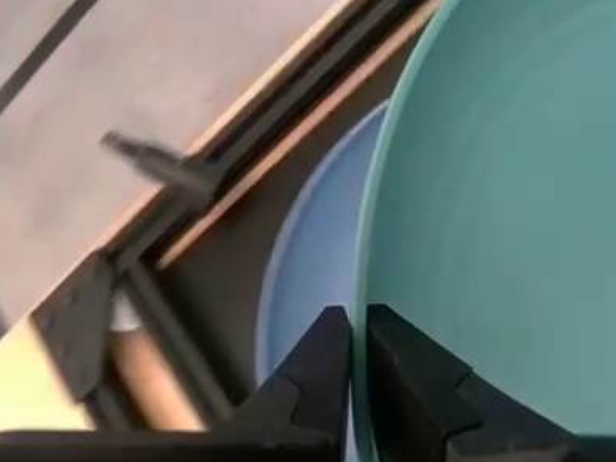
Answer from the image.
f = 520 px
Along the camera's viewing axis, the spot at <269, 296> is 10.4 in out.
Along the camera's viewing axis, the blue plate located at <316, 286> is 10.0 in out.
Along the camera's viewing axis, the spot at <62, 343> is 12.1 in out.
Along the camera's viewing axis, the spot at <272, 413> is 2.4 in out.
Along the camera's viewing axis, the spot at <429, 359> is 3.1 in out.
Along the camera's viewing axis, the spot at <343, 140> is 10.2 in out.
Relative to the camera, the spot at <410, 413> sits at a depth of 2.8 in.
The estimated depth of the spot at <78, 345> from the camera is 11.9 in.
